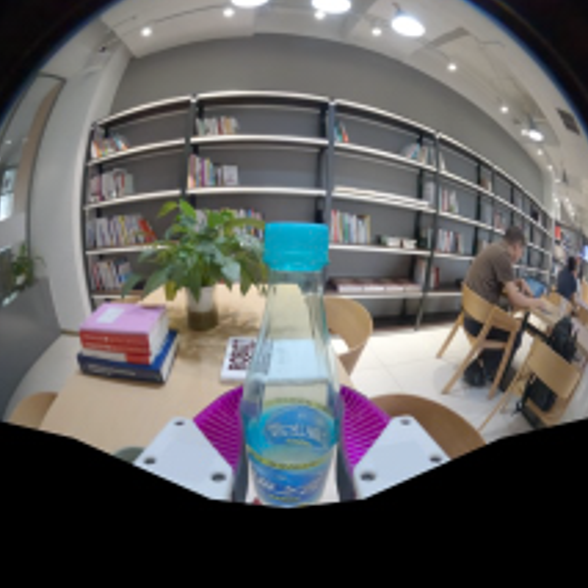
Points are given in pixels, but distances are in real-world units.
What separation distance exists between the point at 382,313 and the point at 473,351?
135.0 cm

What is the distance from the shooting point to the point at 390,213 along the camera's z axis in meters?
2.12

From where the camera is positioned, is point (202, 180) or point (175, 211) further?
point (175, 211)

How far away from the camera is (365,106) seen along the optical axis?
57.52 inches

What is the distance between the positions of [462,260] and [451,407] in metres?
2.00

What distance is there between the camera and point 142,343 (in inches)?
15.76

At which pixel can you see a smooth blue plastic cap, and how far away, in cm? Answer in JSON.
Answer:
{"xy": [296, 249], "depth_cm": 10.6}

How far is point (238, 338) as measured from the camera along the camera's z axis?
0.59 metres

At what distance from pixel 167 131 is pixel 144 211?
76.3 cm

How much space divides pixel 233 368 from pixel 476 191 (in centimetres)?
323.7

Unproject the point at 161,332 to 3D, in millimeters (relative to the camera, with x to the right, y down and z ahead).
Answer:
(-299, 89, 483)

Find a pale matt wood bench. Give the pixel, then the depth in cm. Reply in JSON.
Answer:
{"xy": [144, 396], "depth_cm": 37.8}

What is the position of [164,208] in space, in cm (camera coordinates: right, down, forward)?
(-40.0, -26.4, 63.5)

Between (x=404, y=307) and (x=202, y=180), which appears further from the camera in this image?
(x=404, y=307)

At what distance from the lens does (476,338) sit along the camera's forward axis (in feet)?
4.00

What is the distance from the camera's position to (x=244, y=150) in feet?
5.71

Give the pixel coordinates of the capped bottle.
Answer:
[291, 396]

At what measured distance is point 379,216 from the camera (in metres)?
2.11

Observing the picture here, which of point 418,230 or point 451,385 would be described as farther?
point 418,230

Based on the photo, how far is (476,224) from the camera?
216.4 cm

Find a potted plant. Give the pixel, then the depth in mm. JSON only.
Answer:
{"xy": [200, 249], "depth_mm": 496}
